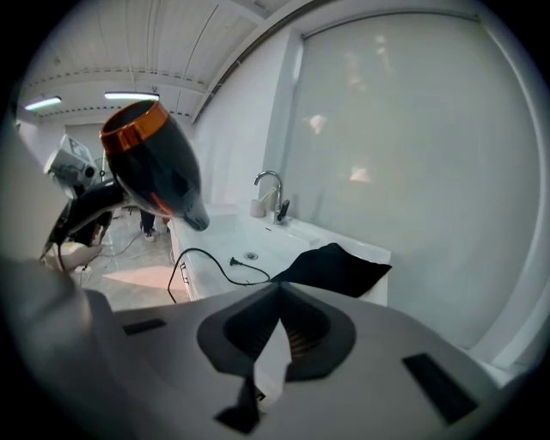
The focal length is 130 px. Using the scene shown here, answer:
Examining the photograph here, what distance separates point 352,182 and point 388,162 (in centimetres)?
19.0

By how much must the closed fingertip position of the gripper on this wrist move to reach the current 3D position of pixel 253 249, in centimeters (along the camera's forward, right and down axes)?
(53.8, -11.8, 10.8)

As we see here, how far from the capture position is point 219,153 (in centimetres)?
135.7

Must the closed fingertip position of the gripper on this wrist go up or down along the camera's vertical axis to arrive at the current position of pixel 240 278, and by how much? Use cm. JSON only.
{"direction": "down", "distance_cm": 16.1}

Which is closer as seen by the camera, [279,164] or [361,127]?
[361,127]

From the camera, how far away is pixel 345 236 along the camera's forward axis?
1.665 ft

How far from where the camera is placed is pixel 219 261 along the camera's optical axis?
49.6cm

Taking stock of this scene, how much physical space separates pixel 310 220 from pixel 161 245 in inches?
75.10

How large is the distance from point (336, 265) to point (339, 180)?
439 millimetres

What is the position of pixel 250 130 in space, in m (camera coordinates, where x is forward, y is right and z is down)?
(0.907, -0.223, -0.702)

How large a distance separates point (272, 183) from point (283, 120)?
18.04 inches

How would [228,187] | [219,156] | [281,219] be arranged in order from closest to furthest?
[281,219] → [228,187] → [219,156]

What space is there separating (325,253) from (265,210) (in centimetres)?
45.7

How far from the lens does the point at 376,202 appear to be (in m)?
0.493

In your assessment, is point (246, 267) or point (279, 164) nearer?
point (246, 267)

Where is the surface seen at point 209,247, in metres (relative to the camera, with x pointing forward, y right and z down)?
(0.585, -0.339, 0.142)

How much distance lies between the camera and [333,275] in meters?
0.310

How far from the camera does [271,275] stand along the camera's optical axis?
1.526 feet

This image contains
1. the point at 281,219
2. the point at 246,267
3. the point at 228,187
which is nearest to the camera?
the point at 246,267

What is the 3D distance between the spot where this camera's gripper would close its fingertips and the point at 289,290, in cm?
2.1

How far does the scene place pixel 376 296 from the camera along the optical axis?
222 mm

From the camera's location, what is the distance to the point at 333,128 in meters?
0.596

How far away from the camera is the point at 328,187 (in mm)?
647

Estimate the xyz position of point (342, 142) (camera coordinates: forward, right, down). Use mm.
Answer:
(575, 331, -393)

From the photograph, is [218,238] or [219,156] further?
[219,156]

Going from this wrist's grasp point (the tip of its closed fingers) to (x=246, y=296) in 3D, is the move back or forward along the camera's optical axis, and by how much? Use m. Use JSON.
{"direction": "back", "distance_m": 0.027}

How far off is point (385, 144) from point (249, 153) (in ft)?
2.831
